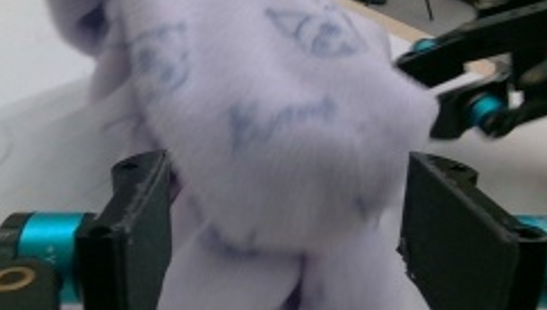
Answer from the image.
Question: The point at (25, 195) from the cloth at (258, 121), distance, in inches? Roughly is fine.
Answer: 5

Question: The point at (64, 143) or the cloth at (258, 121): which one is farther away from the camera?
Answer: point at (64, 143)

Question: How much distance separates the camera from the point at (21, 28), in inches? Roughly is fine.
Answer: 11

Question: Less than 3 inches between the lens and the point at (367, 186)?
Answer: no

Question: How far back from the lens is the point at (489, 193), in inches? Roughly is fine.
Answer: 11

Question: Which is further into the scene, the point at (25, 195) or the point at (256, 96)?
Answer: point at (25, 195)

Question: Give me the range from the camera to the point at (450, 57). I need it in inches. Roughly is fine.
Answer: 10

